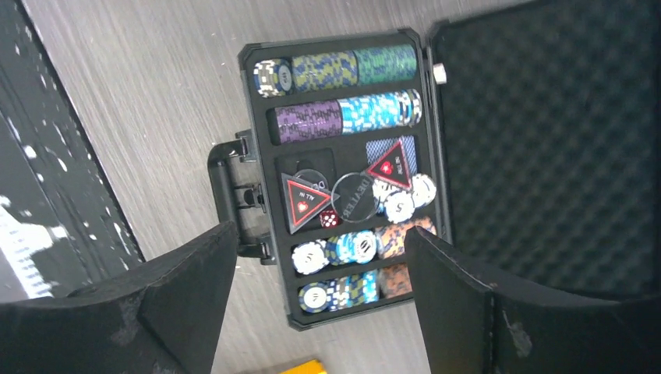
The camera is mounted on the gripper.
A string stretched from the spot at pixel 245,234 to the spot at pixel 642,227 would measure 43.2 centimetres.
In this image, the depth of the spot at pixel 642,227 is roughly 34.2 centimetres.
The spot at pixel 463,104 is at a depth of 39.8 centimetres.
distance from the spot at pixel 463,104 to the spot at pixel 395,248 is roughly 18.9 centimetres
